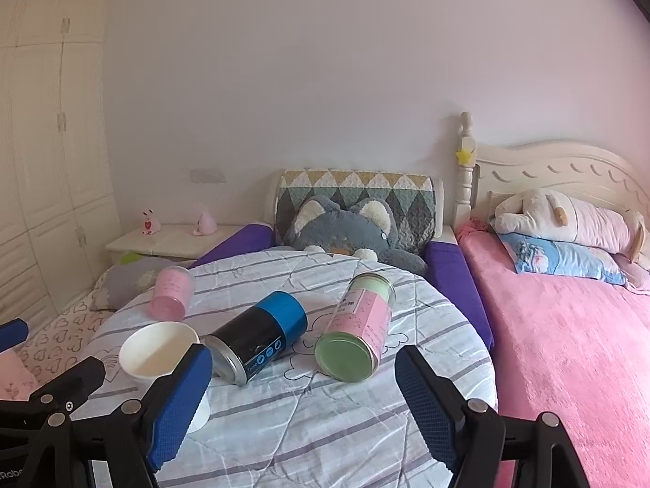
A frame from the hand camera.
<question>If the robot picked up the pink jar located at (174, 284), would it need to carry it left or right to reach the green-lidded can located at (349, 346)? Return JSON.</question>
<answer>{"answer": "right"}</answer>
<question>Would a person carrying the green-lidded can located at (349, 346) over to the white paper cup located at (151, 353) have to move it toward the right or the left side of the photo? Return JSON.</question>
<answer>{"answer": "left"}</answer>
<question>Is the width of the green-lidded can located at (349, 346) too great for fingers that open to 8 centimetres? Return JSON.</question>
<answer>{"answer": false}</answer>
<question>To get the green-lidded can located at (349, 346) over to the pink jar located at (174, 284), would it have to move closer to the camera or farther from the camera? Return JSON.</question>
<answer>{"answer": "farther"}</answer>
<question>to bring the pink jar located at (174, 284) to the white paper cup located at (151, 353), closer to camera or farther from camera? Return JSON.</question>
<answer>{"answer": "closer"}</answer>
